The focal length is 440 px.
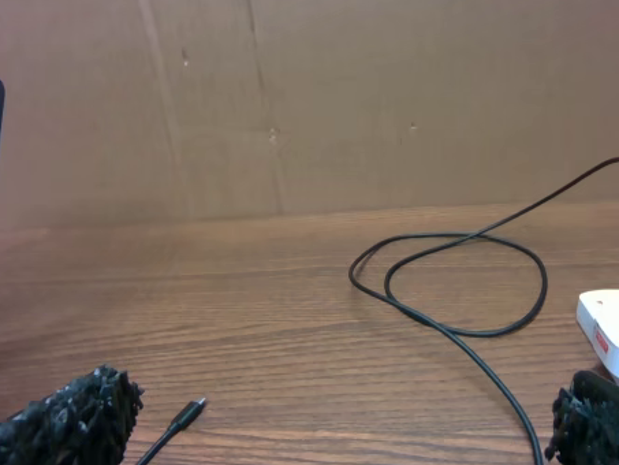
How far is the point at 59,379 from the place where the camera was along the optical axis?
401 mm

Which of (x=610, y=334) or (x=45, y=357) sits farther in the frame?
(x=45, y=357)

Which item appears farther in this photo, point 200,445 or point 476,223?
point 476,223

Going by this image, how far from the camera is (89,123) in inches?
26.04

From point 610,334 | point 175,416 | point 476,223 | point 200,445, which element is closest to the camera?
point 610,334

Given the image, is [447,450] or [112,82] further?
[112,82]

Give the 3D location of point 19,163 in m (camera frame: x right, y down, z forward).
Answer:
(-0.436, -0.105, 0.712)

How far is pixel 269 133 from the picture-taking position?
2.022 ft

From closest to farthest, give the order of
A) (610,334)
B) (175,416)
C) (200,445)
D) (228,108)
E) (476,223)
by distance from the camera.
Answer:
(610,334)
(200,445)
(175,416)
(476,223)
(228,108)

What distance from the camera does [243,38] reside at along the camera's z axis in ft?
1.869

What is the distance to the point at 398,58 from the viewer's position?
1.779ft

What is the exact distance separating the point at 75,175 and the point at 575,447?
0.750 m

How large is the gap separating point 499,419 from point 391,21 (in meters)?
0.451

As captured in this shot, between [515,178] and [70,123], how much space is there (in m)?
0.633

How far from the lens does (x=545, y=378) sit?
312 mm

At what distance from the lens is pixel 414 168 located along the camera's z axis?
597mm

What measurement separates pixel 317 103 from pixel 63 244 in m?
0.419

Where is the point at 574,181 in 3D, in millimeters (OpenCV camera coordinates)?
(348, -67, 547)

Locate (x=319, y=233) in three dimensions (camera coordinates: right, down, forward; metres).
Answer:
(0.014, 0.001, 0.586)

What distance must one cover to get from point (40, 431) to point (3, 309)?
0.549 meters

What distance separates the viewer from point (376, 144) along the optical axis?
0.594m

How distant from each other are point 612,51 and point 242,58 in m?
0.455

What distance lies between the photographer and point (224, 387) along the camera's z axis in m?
0.361
